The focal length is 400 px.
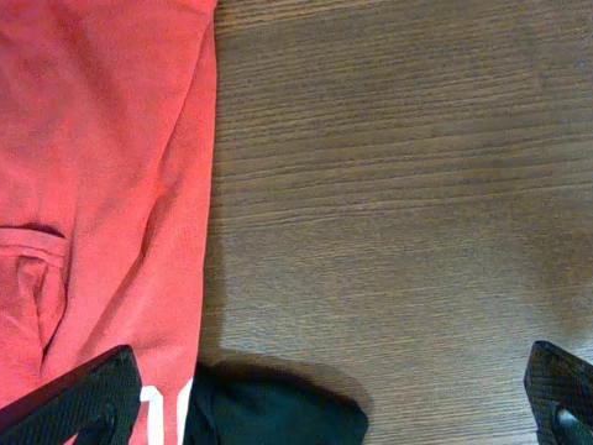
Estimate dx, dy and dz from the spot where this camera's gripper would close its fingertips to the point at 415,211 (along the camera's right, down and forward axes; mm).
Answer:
(55, -39, 114)

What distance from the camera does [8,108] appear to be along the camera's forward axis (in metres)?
0.21

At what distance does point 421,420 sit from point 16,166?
0.26m

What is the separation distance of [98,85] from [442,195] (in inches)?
7.19

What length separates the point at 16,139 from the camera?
0.22 meters

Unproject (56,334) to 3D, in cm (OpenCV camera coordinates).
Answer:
(-12.6, 5.9, 22.3)

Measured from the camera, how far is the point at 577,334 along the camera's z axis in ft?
0.67

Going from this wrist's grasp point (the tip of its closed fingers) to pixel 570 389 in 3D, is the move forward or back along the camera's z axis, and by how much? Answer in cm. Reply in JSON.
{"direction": "back", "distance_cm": 2.2}

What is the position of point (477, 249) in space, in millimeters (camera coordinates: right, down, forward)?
(97, 14, 206)

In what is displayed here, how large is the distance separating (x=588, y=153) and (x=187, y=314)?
224 mm

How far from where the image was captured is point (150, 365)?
8.62 inches

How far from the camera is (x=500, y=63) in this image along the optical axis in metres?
0.19

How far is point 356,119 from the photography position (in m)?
0.21

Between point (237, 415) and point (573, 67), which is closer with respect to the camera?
point (573, 67)

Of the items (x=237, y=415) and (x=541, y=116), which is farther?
(x=237, y=415)

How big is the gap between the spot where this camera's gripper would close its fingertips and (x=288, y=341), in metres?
0.14

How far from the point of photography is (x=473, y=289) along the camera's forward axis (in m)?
0.21

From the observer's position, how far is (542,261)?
201mm

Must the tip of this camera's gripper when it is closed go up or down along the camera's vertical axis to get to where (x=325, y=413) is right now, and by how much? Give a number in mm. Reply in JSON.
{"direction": "down", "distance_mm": 75}

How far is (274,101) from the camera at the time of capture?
213 millimetres

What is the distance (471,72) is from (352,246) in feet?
0.35

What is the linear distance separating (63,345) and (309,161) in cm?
16.3

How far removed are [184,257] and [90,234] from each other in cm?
4.8

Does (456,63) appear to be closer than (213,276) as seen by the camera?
Yes

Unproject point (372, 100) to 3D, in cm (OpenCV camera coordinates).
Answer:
(3.9, -6.3, 20.4)
